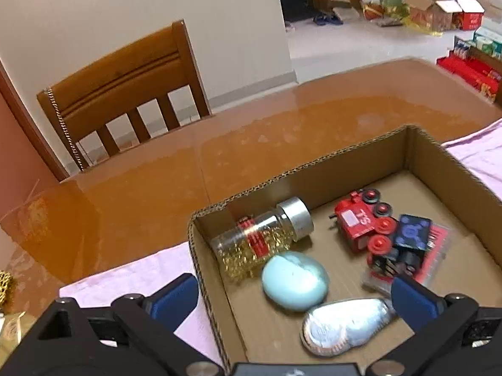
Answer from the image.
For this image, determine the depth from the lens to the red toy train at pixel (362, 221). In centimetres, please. 27.8
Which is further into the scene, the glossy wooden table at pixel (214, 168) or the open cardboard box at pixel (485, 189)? glossy wooden table
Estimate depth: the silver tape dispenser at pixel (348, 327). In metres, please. 0.227
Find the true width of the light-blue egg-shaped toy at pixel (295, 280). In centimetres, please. 5.9
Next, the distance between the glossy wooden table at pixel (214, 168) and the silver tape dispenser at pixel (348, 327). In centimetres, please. 28.2
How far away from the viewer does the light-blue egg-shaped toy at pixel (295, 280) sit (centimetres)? 25.5
